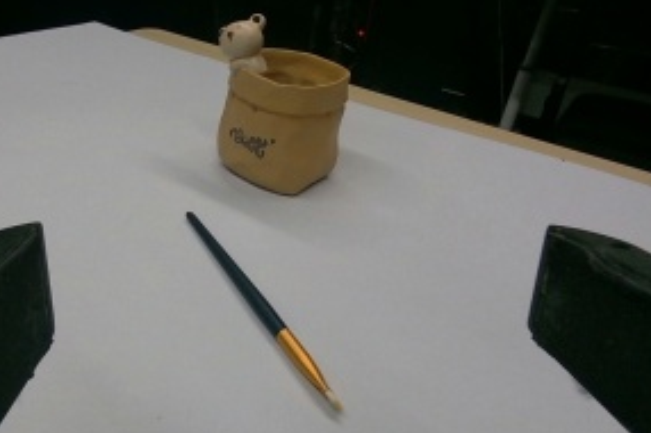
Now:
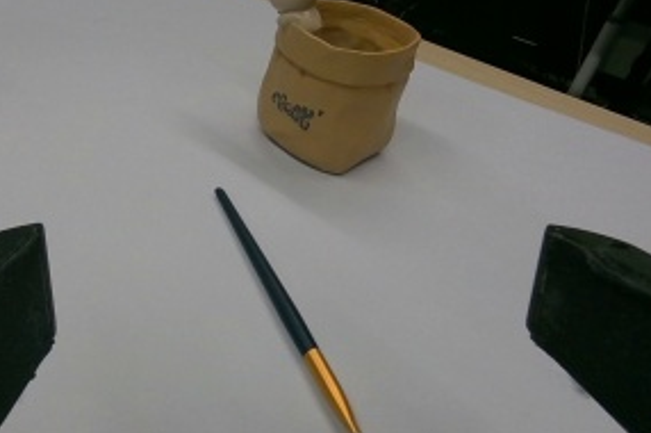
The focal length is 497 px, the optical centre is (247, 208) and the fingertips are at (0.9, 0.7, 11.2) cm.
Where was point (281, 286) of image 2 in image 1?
[253, 286]
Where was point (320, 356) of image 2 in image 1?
[290, 335]
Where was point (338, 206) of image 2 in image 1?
[297, 221]
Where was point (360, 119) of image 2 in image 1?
[307, 145]
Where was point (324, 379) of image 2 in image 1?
[295, 353]
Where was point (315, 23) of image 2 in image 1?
[261, 67]
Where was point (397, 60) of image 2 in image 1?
[332, 92]
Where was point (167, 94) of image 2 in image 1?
[133, 140]
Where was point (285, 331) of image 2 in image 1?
[259, 321]
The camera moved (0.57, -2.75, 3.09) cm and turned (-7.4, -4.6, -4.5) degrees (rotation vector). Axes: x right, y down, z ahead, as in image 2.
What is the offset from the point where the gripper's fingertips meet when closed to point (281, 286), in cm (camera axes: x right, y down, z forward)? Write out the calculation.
In image 1: (253, 286)
Lens distortion: small
Corrected for the turn = (253, 286) rotated by (7.4, 4.6, 4.5) degrees = (289, 223)
Parallax in y = 223 - 286 = -63 px
Pixels from centre = 223 - 208 = 15 px
Depth = (focal length * move down - pixels from centre * move ahead) / parallax = (497 * (-2.75) - 15 * 3.09) / (-63) = (-1366.75 - 46.35) / (-63) = -1413.1 / (-63) = 22.4 cm
Right of the camera = (x - centre x) * depth / focal length = (281 - 247) * 22.4 / 497 = 1.5 cm
Down from the camera = (y - centre y) * depth / focal length = (286 - 208) * 22.4 / 497 = 3.5 cm
Offset = (right, down, depth) - fingertips = (1.5, 3.5, 22.4) - (0.9, 0.7, 11.2) = (0.6, 2.8, 11.2) cm
If I closed now, would that point be between the fingertips? no
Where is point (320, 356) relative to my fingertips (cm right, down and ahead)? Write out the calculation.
In image 1: (290, 335)
Lens distortion: small
Corrected for the turn = (290, 335) rotated by (7.4, 4.6, 4.5) degrees = (322, 274)
Parallax in y = 274 - 356 = -82 px
Pixels from centre = 274 - 208 = 66 px
Depth = (focal length * move down - pixels from centre * move ahead) / parallax = (497 * (-2.75) - 66 * 3.09) / (-82) = (-1366.75 - 203.94) / (-82) = -1570.69 / (-82) = 19.2 cm
Right of the camera = (x - centre x) * depth / focal length = (320 - 247) * 19.2 / 497 = 2.8 cm
Down from the camera = (y - centre y) * depth / focal length = (356 - 208) * 19.2 / 497 = 5.7 cm
Offset = (right, down, depth) - fingertips = (2.8, 5.7, 19.2) - (0.9, 0.7, 11.2) = (1.9, 5.0, 8.0) cm
If I closed now, would that point be between the fingertips? no
